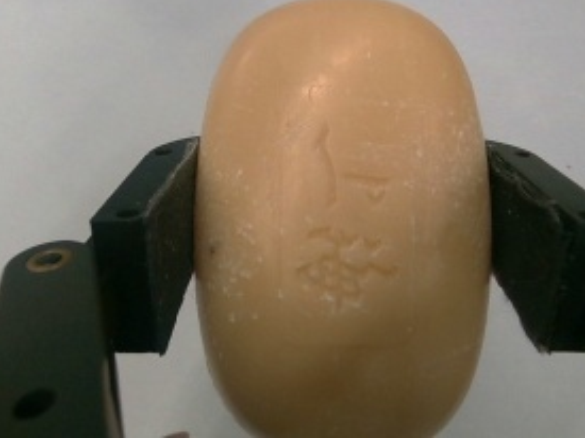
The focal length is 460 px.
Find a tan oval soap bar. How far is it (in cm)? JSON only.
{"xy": [343, 198], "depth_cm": 8.0}
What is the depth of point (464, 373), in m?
0.086
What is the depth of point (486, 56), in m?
0.187
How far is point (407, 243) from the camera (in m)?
0.080
